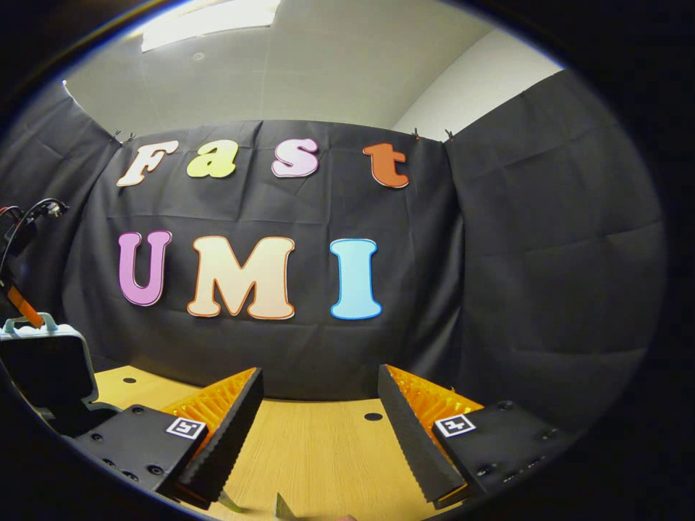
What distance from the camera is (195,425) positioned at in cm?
5.8

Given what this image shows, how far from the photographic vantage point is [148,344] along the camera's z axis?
531 mm

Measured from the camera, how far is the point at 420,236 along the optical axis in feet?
2.782

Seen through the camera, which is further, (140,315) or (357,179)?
(357,179)

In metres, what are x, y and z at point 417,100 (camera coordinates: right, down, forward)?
(0.802, -1.904, 1.811)

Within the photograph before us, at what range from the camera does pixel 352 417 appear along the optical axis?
0.553 m

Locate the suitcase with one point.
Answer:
(48, 362)

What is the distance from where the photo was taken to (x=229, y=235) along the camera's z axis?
69.2 centimetres

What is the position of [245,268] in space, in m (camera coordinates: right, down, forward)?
(-0.312, 0.026, 0.668)

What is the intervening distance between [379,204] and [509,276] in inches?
22.60

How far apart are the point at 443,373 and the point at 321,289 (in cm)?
61.4

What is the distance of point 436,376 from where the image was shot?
0.749m

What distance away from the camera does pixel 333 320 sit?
693 mm

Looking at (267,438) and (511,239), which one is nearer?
(267,438)

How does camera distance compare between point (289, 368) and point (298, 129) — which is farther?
point (298, 129)

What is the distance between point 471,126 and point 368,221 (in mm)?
840

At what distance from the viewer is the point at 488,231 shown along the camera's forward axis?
0.806m

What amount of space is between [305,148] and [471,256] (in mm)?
858
